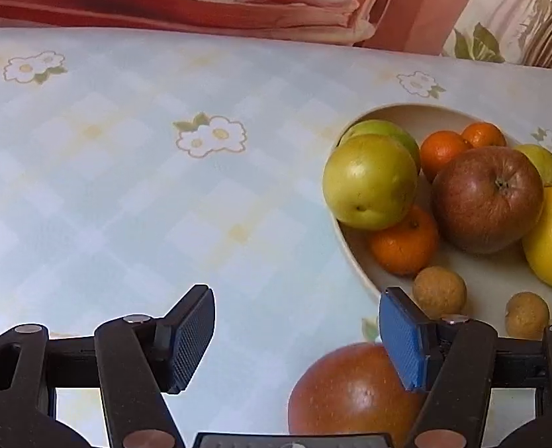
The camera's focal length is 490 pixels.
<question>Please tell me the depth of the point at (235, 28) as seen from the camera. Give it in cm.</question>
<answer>The camera is 46.6 cm from the point at (235, 28).</answer>
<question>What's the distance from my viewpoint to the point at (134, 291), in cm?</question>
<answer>I'd estimate 22.5 cm.</answer>
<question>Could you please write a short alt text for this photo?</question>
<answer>A robot gripper reaches over a flowered tablecloth beside a pale dish of assorted fruit.</answer>
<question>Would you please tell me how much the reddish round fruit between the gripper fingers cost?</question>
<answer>Sorry, the photo can't tell me that.</answer>
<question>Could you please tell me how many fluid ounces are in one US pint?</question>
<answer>16 US fluid ounces.</answer>
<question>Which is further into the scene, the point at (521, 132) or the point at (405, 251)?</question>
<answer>It would be the point at (521, 132).</answer>
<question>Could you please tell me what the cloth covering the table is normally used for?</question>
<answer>A tablecloth is normally used to protect and decorate a table.</answer>
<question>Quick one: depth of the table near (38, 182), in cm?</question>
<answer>Estimated at 24.6 cm.</answer>
